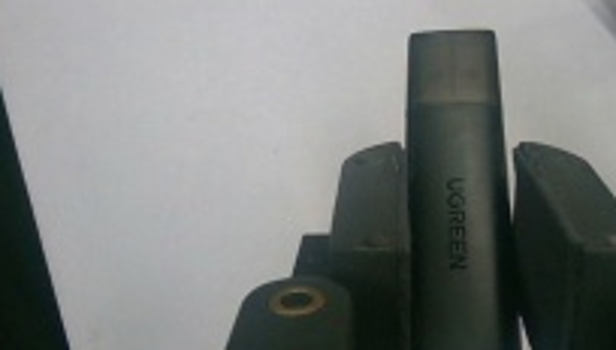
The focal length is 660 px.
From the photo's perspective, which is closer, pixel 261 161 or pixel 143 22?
pixel 261 161

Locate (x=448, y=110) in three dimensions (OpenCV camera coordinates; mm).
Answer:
(25, -11, 115)

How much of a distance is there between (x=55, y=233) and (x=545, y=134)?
0.455 feet

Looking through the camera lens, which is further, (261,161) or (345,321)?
(261,161)

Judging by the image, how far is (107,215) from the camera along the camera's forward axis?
0.20 metres

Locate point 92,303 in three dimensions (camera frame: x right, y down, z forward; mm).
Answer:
(-56, 34, 182)

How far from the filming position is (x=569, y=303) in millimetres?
74

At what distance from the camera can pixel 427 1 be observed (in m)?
0.20

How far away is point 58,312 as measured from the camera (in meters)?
0.18

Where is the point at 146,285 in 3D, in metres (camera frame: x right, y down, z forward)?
(-0.042, 0.029, 0.180)

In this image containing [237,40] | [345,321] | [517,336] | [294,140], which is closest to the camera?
[345,321]

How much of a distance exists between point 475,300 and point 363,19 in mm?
132

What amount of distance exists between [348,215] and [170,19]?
15.9 centimetres

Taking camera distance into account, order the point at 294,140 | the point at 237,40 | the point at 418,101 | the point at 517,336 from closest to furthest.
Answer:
1. the point at 517,336
2. the point at 418,101
3. the point at 294,140
4. the point at 237,40

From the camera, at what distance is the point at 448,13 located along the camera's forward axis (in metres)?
0.20

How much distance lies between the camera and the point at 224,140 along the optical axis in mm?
197

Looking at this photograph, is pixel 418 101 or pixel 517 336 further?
pixel 418 101

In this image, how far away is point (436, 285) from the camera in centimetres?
9.6

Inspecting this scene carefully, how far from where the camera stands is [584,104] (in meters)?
0.17

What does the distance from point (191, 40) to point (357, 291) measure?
158 mm

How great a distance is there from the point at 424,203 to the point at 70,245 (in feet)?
0.40

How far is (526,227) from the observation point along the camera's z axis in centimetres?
9.2

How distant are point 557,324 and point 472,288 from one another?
1.8cm
